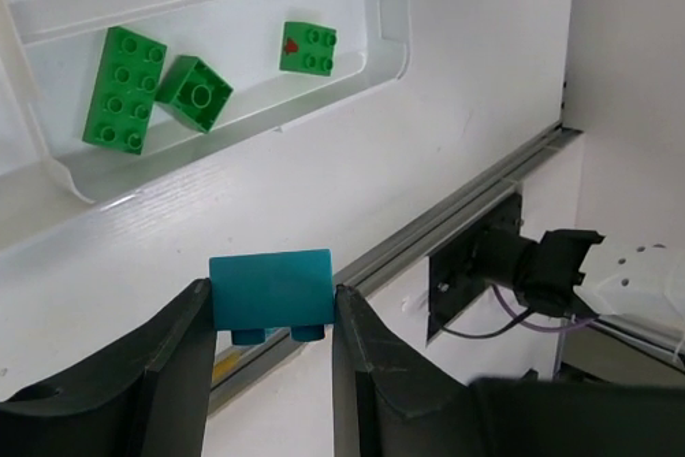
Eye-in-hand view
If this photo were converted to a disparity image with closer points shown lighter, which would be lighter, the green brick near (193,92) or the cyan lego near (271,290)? the cyan lego
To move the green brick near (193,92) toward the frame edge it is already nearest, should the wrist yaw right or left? right
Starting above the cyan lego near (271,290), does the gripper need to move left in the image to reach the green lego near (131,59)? yes
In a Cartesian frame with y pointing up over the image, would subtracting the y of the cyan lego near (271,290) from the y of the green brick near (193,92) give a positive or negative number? positive
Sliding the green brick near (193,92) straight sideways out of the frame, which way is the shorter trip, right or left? left
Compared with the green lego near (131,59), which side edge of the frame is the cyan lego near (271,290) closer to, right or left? right
